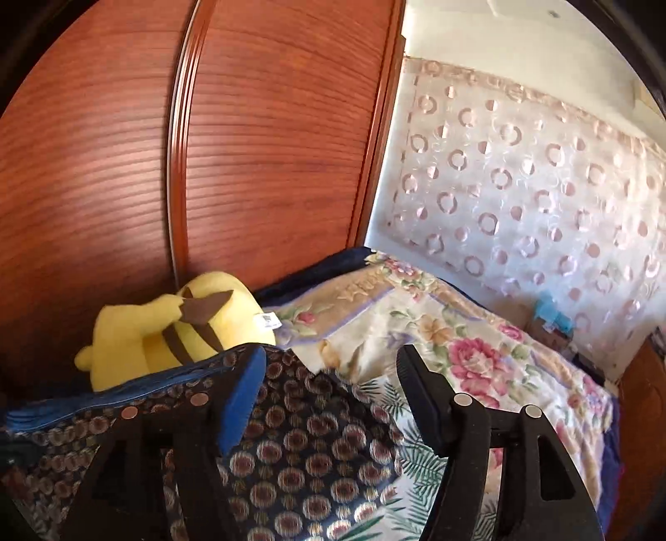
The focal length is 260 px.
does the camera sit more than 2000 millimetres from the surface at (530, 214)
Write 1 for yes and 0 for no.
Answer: 0
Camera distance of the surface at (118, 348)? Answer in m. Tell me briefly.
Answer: From where the picture was taken, the surface at (118, 348) is about 0.290 metres away.
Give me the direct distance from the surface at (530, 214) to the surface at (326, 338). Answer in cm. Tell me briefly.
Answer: As the crow flies, the surface at (530, 214) to the surface at (326, 338) is 142.7 centimetres.
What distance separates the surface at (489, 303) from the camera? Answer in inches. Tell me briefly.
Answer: The depth of the surface at (489, 303) is 59.2 inches.
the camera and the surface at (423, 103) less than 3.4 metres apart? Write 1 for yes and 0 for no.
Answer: 1
